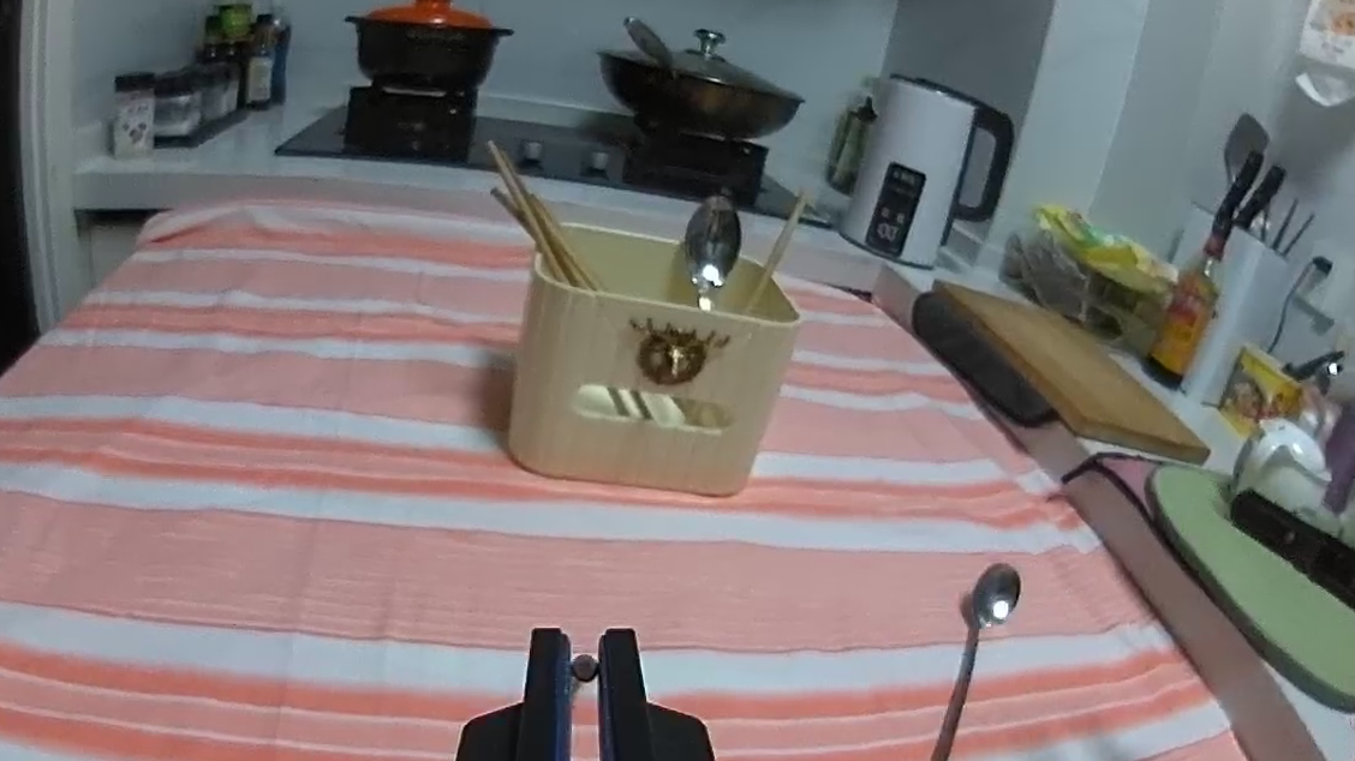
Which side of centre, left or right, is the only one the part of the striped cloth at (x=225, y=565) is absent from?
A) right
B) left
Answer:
A) right
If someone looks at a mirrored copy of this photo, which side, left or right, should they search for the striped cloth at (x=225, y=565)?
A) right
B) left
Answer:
A) right
